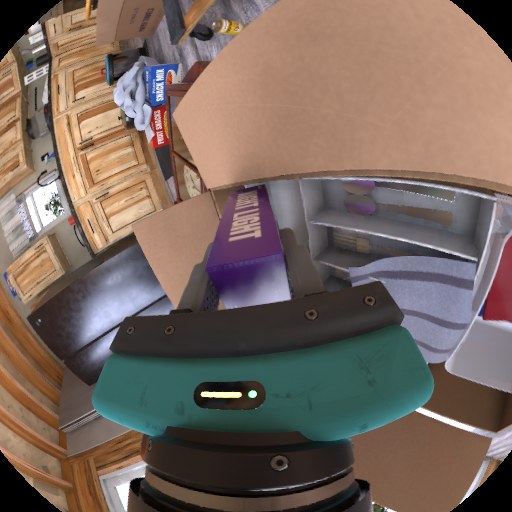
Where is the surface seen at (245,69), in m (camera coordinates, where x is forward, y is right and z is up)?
(0.099, -0.008, 0.143)

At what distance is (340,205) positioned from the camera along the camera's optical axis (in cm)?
23.8

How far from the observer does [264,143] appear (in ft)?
0.470

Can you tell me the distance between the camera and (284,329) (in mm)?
55

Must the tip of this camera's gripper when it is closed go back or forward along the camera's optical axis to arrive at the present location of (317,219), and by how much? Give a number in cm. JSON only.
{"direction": "forward", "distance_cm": 8.1}

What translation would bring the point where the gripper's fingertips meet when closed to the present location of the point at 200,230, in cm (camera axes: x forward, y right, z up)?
(14.0, -8.3, 3.2)

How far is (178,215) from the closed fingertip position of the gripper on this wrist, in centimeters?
17.0

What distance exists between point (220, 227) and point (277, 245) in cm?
5.7

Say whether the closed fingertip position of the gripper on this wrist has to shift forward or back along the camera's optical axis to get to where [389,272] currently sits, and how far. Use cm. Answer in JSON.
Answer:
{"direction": "forward", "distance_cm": 2.5}

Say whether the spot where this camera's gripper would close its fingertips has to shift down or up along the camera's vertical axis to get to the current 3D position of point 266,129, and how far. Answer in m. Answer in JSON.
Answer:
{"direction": "up", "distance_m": 0.093}

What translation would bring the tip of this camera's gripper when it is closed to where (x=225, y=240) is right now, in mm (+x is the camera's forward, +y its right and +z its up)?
(-28, -16, 2)

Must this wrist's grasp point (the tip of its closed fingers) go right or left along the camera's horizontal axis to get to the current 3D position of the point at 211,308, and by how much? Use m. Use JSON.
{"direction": "left", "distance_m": 0.022}

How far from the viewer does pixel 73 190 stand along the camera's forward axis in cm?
103.4

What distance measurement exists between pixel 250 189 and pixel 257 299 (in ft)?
0.463

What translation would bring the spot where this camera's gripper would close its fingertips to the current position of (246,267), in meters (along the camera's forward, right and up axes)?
(-0.048, -0.002, -0.014)

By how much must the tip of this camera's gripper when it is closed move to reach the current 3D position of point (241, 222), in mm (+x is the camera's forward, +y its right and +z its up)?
(-11, -7, 17)

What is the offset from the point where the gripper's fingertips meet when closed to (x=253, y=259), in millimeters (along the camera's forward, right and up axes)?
(-51, 2, -10)

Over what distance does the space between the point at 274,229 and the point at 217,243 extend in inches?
1.49

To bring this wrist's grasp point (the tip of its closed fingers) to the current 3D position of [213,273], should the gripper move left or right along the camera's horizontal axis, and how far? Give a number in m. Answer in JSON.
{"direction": "left", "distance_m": 0.020}

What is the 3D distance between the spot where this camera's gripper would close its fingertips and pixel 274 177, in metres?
0.071
